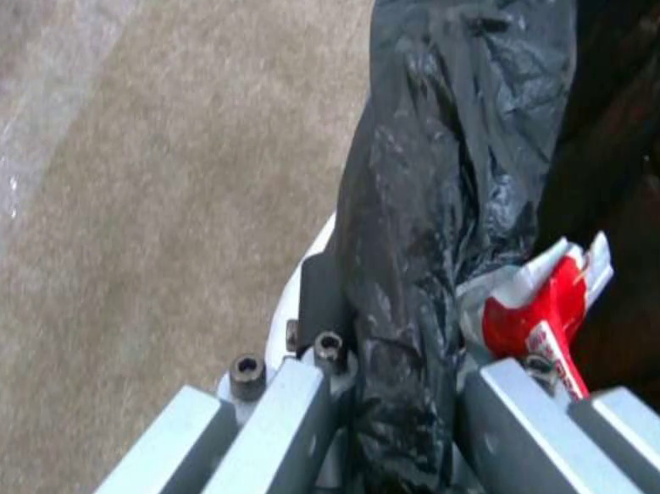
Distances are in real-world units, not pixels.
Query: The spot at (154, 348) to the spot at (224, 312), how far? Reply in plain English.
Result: The straight-line distance between the spot at (154, 348) and the spot at (224, 312) is 7.2 cm.
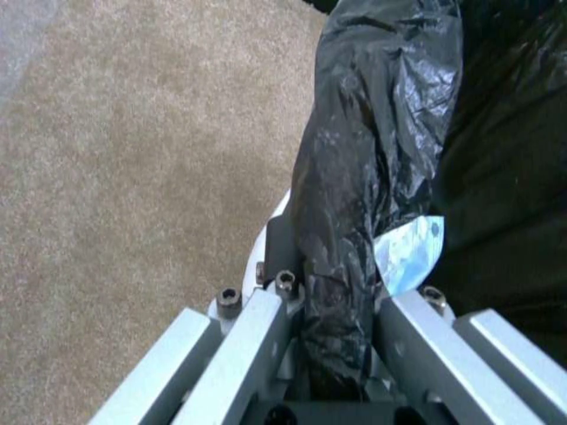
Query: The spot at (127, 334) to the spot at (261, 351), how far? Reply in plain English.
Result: The straight-line distance between the spot at (127, 334) and the spot at (261, 351) is 33.7 cm.
